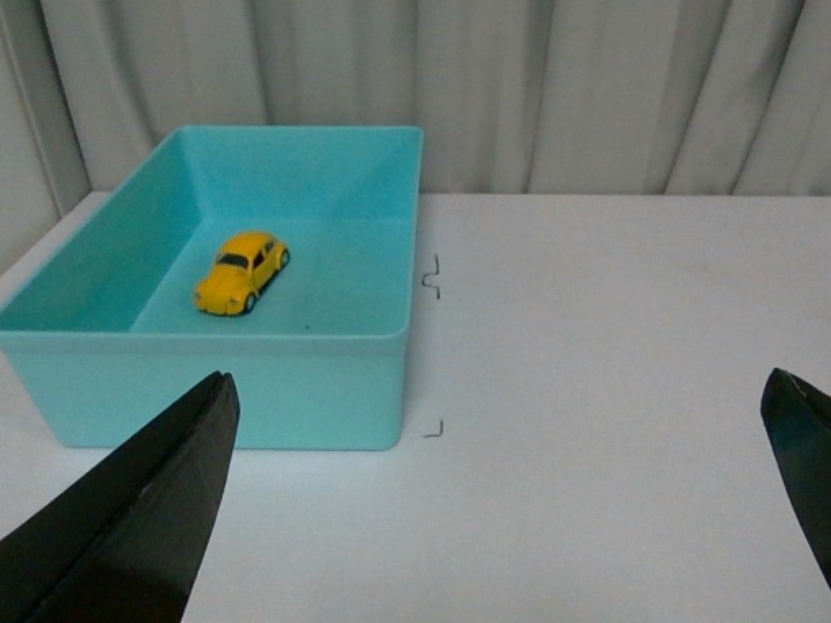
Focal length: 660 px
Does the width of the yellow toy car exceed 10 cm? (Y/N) N.
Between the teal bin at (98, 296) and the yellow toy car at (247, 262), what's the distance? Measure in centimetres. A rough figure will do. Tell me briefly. Looks like 11 cm.
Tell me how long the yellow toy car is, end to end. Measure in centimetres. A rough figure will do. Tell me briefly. Around 8 cm long.
